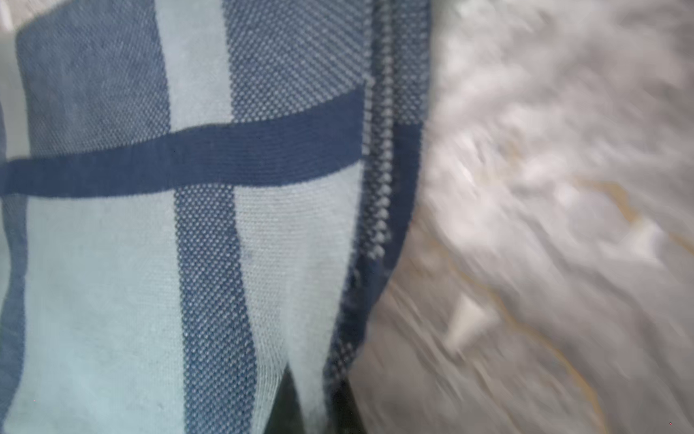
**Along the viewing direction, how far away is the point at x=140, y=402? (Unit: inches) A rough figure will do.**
4 inches.

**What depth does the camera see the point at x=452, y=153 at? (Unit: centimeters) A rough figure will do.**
9 centimeters.

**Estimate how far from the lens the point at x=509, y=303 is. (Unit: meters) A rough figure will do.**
0.09 meters.

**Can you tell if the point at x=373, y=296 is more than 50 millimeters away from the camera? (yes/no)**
Yes.

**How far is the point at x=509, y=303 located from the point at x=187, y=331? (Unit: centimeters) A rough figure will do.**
11 centimeters.

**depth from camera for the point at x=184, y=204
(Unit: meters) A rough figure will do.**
0.10 meters.

